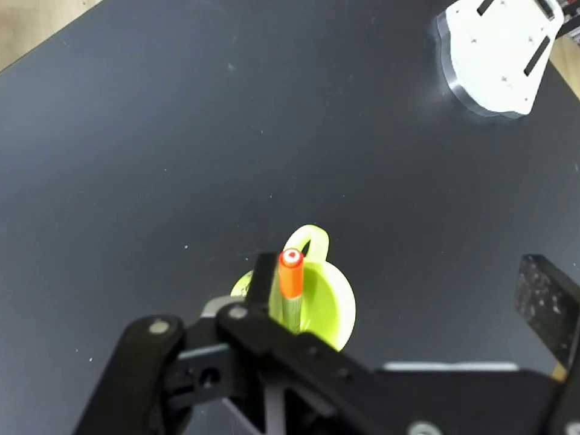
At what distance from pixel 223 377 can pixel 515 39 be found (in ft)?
2.27

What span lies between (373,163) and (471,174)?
0.16 meters

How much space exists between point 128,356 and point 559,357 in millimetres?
122

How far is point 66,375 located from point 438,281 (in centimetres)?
40.1

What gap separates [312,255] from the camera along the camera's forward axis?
377 mm

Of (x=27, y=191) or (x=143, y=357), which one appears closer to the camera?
(x=143, y=357)

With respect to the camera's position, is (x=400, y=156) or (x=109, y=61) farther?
(x=400, y=156)

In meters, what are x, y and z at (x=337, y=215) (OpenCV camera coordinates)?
(0.053, -0.002, 0.492)

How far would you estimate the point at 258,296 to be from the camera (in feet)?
0.42

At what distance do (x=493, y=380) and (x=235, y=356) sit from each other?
6.0cm

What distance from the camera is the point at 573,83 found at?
1.95m

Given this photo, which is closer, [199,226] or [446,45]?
[199,226]

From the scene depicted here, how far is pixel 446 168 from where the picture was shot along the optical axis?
1.862 ft

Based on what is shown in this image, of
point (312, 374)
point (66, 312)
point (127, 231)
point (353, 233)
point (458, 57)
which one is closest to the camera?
point (312, 374)

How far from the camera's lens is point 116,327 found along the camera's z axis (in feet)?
1.28

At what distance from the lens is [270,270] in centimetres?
14.2

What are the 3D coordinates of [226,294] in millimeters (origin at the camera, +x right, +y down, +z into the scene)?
(-60, 74, 430)

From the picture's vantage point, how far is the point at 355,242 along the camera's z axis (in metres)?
0.50

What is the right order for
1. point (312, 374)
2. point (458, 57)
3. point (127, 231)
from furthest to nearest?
point (458, 57), point (127, 231), point (312, 374)

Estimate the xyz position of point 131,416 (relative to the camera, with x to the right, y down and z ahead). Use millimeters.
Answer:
(-29, 36, 83)

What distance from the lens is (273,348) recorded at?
0.310ft

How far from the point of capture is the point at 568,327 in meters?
0.12

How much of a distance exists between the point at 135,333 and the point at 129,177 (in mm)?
329
